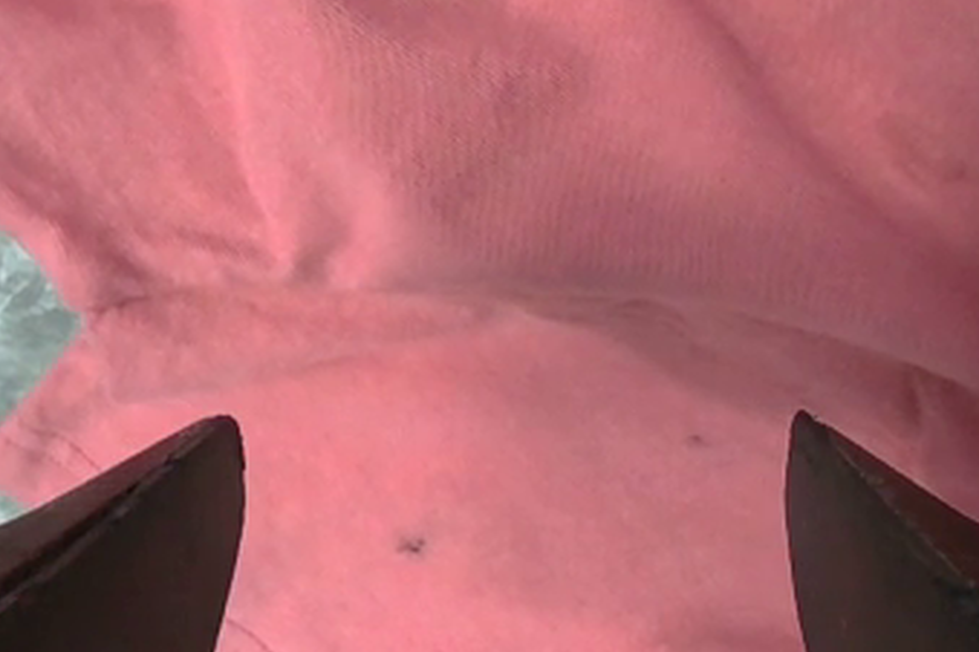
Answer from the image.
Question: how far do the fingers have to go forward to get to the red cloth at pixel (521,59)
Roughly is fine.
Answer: It's 5 cm.

